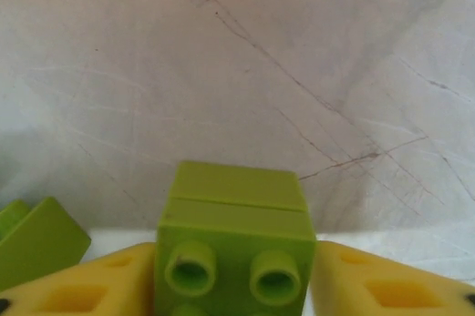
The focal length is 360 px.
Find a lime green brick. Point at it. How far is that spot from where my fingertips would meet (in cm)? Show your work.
Where the fingertips would meet: pixel (234, 260), depth ≈ 9.3 cm
Lime green brick: pixel (235, 215), depth ≈ 7.3 cm
Forward = object depth - fingertip depth = 7.3 - 9.3 = -2.0 cm
Right of the fingertips ≈ 0.0 cm
Down from the fingertips ≈ -1.7 cm
Straight-line distance = √(forward² + right² + down²) = √((-2.0)² + 0.0² + (-1.7)²) = 2.6 cm
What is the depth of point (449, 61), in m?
0.09
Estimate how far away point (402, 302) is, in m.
0.07
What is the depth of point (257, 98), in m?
0.09
